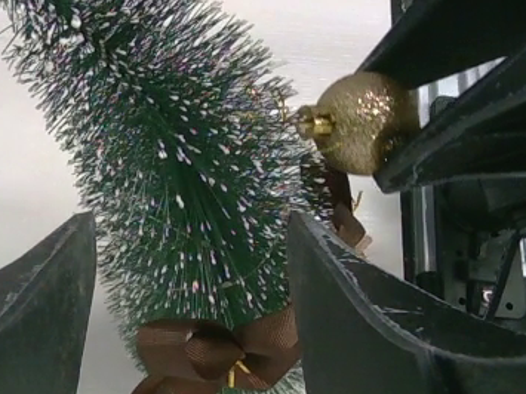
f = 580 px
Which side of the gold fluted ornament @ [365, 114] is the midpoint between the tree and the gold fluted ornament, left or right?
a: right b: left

b: left

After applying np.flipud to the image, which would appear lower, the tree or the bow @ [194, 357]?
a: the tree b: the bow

a: the tree

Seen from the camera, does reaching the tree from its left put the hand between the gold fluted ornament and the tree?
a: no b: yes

a: no

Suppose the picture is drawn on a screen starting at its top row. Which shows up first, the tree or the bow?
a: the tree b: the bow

a: the tree

